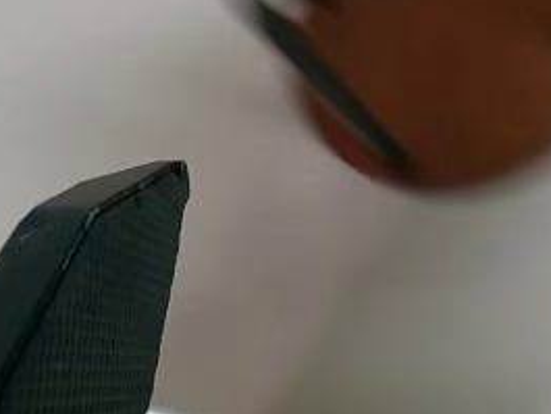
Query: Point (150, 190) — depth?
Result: 9cm
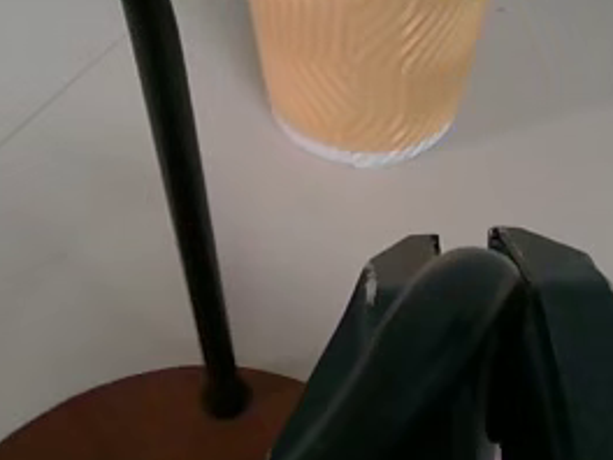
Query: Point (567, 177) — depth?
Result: 25cm
